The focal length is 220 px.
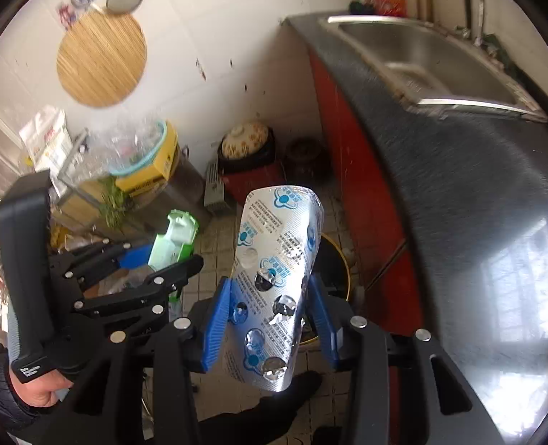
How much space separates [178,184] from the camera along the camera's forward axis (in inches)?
35.62

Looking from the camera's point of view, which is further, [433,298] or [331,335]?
[433,298]

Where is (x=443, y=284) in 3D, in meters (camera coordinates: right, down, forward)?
(0.118, 0.042, 0.117)

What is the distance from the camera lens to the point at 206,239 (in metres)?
1.121

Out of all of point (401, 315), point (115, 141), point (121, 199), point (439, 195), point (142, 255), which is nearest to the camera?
point (439, 195)

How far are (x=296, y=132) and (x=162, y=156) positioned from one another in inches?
25.20

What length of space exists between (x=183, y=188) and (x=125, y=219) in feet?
1.090

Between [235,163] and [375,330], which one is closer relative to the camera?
[375,330]

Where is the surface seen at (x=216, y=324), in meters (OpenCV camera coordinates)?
(-0.023, 0.042, 0.082)

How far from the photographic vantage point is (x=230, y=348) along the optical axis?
0.099 metres

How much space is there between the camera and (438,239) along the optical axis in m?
0.131

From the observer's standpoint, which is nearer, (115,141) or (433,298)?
(433,298)

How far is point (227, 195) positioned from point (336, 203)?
0.520 metres

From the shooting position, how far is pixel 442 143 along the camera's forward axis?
0.530ft

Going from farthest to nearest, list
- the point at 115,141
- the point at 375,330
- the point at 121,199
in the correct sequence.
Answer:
the point at 121,199 > the point at 115,141 > the point at 375,330

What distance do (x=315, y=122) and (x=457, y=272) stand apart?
1010mm

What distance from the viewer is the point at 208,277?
1.020 meters

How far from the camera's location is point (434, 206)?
141mm

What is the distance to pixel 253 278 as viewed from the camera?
109 millimetres

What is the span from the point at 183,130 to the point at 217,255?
644 mm

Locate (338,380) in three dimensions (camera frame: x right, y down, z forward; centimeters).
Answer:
(25.1, 60.8, 66.8)

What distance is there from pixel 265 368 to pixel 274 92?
97.4 cm

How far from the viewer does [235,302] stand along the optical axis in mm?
106
